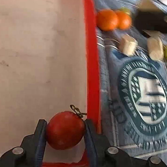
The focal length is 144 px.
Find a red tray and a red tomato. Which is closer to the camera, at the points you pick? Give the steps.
Red tray: pixel (93, 64), depth ≈ 15.4 cm
Red tomato: pixel (65, 130), depth ≈ 10.1 cm
Compare the depths: 10.1 < 15.4
Answer: red tomato
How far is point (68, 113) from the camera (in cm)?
10.9
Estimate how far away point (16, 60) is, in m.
0.148
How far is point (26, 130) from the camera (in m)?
0.123
